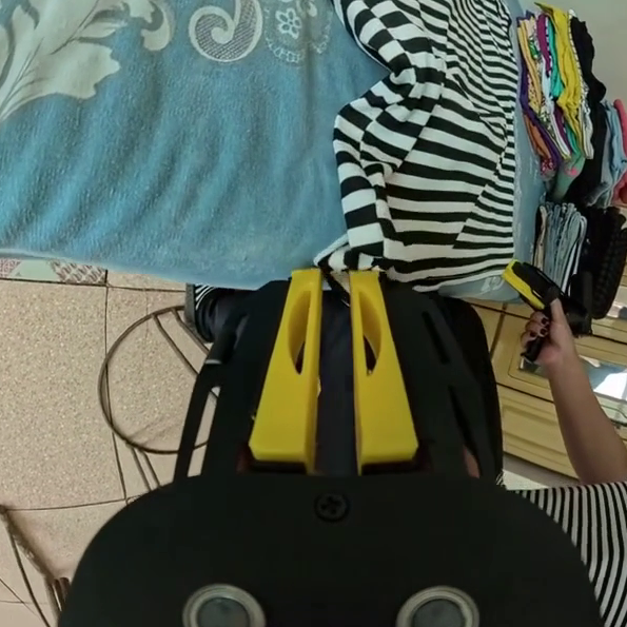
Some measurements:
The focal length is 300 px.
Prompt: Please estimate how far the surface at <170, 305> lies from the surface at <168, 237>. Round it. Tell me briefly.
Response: They're about 66 cm apart.

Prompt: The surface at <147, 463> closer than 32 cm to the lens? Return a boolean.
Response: false

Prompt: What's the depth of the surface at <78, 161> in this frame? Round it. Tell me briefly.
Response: Roughly 9 cm from the viewpoint.

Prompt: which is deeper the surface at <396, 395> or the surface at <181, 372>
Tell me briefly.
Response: The surface at <181, 372> is the farther one.

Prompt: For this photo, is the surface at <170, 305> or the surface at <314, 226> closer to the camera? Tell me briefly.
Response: The closer one is the surface at <314, 226>.

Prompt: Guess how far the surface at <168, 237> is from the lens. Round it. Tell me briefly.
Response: 14 cm or so.

